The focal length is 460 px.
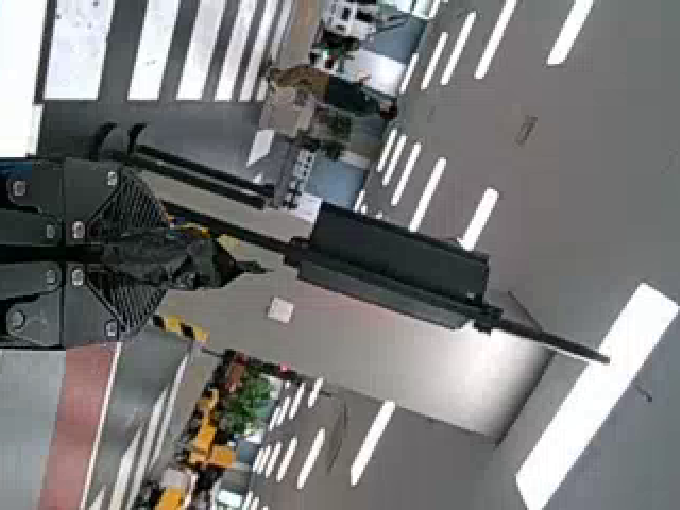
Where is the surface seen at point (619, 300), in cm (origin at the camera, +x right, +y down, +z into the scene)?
(129.5, 21.2, 220.3)

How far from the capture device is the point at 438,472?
3.23m

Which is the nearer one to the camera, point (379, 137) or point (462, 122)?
point (462, 122)

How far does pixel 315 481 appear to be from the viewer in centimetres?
541.4

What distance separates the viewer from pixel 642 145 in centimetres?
242.2

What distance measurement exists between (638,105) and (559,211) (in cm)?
71.4

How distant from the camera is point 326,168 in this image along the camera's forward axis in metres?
9.38

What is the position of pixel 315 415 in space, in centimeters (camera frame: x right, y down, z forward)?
(-35.2, 226.2, 647.3)

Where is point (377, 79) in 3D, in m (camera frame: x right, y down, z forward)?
(0.721, -3.464, 9.089)

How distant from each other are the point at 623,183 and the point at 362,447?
129.66 inches

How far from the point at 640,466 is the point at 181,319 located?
7.117 ft

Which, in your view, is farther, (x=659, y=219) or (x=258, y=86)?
(x=258, y=86)

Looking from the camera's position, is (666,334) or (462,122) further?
(462,122)

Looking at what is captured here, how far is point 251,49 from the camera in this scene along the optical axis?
13.782 ft

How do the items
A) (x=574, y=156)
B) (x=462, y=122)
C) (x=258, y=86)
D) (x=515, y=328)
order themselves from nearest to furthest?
(x=515, y=328) → (x=574, y=156) → (x=258, y=86) → (x=462, y=122)

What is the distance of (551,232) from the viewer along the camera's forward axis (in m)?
2.98

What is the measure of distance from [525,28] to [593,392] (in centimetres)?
392.8

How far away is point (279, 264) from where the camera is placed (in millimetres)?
2396

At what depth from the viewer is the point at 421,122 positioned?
7.51 meters

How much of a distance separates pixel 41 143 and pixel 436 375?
215.4 cm

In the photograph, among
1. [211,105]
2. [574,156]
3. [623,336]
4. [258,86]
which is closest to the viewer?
[623,336]

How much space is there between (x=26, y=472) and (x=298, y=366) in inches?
61.71

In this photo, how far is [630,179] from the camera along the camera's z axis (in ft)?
8.00
